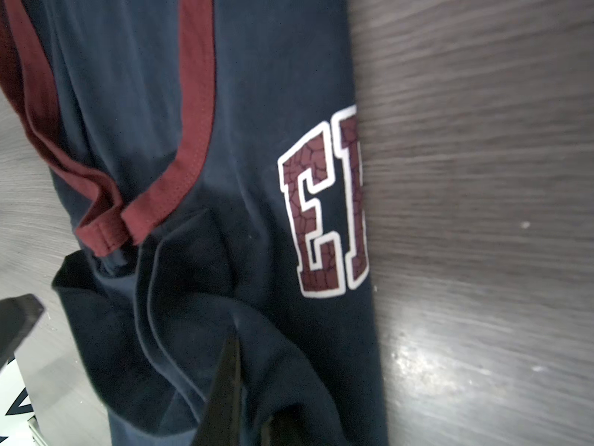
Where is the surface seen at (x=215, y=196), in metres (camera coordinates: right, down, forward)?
(-0.041, -0.012, 0.120)

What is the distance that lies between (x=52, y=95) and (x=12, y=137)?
0.463 feet

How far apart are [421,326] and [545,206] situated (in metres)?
0.05

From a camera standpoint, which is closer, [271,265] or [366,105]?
[366,105]

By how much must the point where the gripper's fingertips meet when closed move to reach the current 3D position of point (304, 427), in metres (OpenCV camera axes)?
(0.014, 0.002, -0.024)

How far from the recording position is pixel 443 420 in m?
0.11

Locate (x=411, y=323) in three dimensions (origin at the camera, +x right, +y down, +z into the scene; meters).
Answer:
(0.045, 0.038, 0.106)

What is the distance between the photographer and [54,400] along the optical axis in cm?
37.7

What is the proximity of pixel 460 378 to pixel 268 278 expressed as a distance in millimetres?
83

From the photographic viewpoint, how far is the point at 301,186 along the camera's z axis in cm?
9.9

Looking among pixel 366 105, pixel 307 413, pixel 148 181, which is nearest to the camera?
pixel 307 413

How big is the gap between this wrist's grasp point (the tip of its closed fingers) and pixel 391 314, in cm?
5.5

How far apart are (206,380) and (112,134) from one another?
5.68 inches

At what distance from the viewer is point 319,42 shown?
3.46 inches

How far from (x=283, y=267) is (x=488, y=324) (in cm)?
7.6

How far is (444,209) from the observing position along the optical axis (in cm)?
9.1

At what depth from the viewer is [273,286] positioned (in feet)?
0.38

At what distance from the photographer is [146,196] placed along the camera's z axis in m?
0.13

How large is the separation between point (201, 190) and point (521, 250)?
125 millimetres

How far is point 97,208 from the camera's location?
141mm

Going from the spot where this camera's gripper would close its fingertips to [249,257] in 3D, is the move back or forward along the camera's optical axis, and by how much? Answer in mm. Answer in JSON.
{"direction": "forward", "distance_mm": 24}

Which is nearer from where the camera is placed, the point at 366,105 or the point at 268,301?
the point at 366,105

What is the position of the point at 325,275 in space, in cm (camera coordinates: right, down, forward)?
(1.1, 2.0, 10.4)

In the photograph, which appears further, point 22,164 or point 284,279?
point 22,164

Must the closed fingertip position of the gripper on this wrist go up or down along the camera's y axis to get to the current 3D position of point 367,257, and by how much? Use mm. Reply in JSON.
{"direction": "up", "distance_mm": 38}

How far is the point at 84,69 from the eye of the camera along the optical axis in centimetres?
14.1

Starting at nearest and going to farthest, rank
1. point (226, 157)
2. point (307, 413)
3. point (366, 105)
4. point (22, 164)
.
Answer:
point (307, 413), point (366, 105), point (226, 157), point (22, 164)
